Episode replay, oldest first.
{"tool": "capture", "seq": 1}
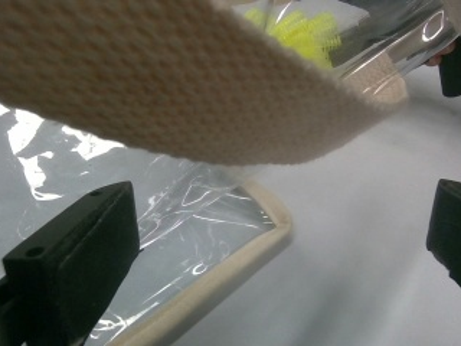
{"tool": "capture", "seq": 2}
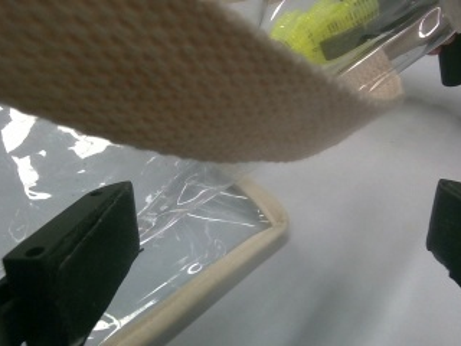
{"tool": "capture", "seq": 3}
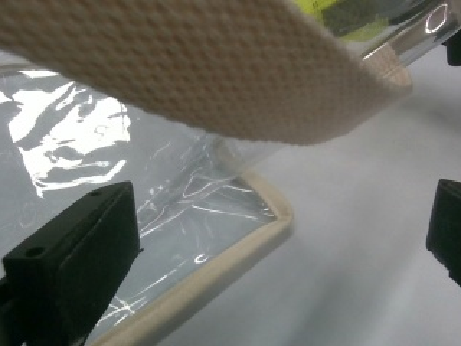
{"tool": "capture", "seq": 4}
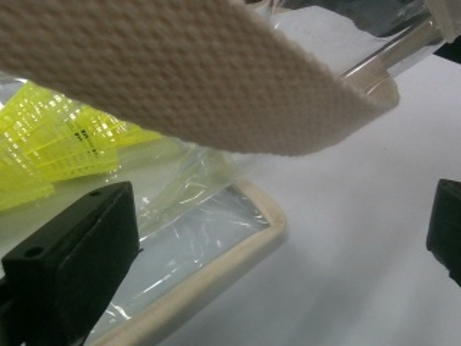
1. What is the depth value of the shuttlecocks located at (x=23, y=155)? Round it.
approx. 6 inches
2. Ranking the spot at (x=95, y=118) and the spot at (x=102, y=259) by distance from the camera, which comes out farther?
the spot at (x=95, y=118)
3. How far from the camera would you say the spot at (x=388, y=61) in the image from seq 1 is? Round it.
approx. 5 inches
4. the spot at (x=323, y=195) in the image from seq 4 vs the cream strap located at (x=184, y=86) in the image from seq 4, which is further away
the spot at (x=323, y=195) in the image from seq 4
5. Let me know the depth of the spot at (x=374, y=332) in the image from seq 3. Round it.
approx. 5 inches
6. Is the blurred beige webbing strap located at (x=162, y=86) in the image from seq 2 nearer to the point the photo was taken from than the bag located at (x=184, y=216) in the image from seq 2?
yep
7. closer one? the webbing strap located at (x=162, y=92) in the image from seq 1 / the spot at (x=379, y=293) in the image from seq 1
the webbing strap located at (x=162, y=92) in the image from seq 1
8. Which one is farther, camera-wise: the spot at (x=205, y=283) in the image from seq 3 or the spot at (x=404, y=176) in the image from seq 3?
the spot at (x=404, y=176) in the image from seq 3
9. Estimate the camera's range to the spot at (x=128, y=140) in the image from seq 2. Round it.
approx. 2 inches
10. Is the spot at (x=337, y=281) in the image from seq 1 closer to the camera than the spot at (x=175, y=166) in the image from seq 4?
yep
